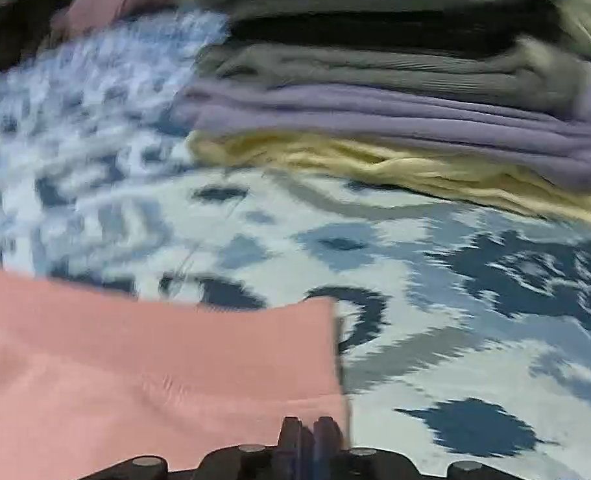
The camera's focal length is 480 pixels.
Query: Compute the norm of the vector from the spot at pixel (64, 68) to the spot at pixel (251, 109). [cm] A rough figure will do. Number only.
Result: 66
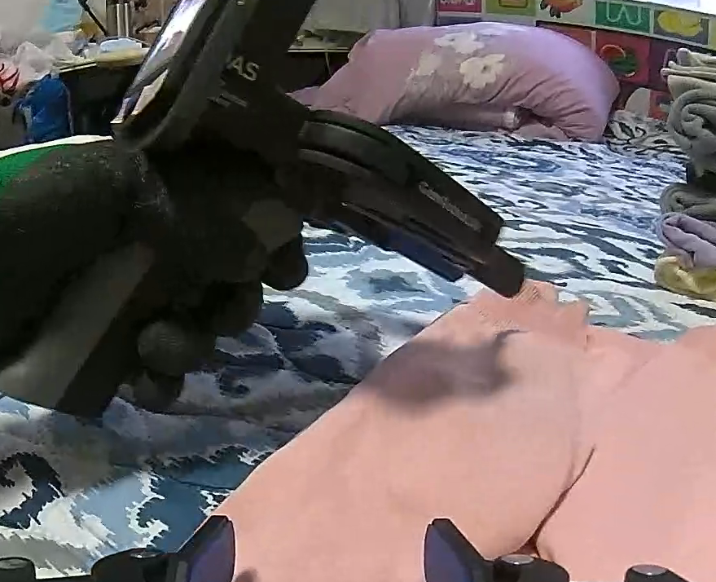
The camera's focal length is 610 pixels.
Query: Compute the norm of the vector from the spot at pixel (405, 464) to the spot at pixel (548, 52). [cm] A rough figure will do. Number only.
Result: 132
